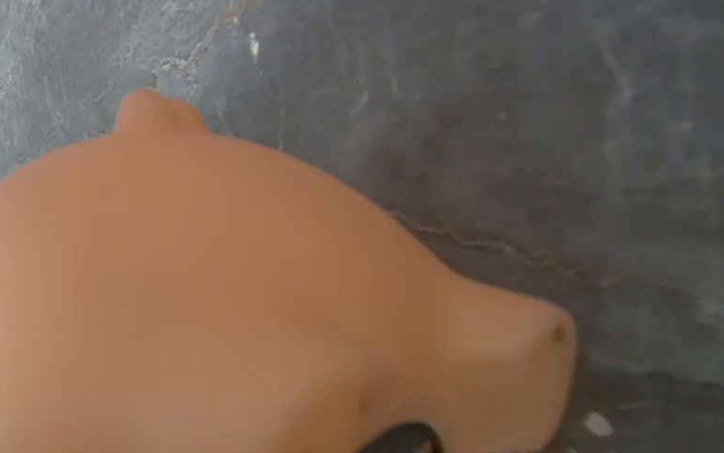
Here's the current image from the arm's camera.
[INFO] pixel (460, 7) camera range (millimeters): 126
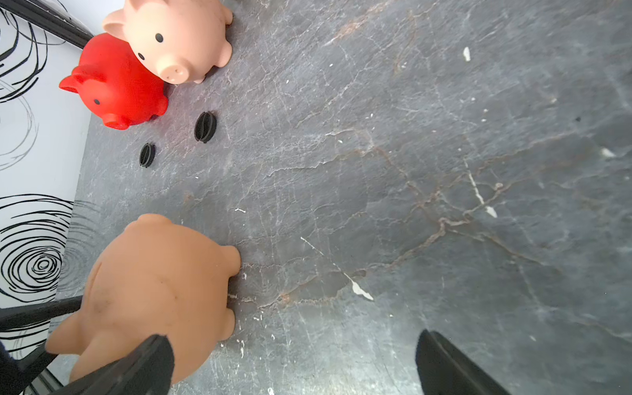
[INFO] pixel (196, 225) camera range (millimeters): 287
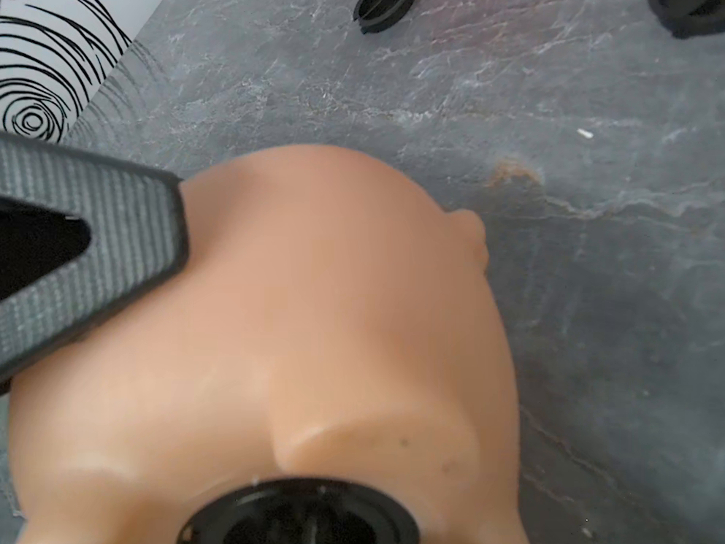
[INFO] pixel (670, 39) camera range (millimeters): 175
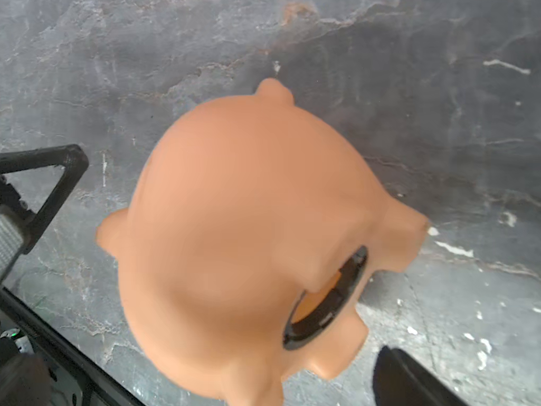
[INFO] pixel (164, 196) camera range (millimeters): 117
